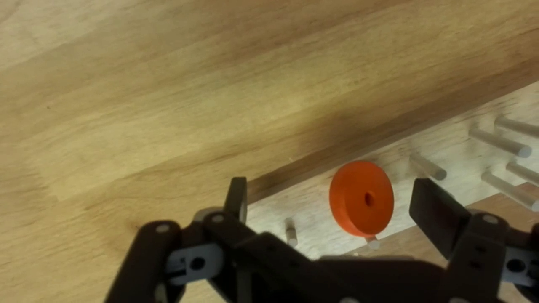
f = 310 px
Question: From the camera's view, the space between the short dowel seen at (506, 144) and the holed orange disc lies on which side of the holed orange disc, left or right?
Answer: right

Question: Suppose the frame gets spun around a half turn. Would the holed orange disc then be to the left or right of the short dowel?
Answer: right

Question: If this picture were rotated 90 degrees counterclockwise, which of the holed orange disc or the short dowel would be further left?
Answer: the short dowel

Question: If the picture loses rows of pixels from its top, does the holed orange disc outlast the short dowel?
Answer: yes

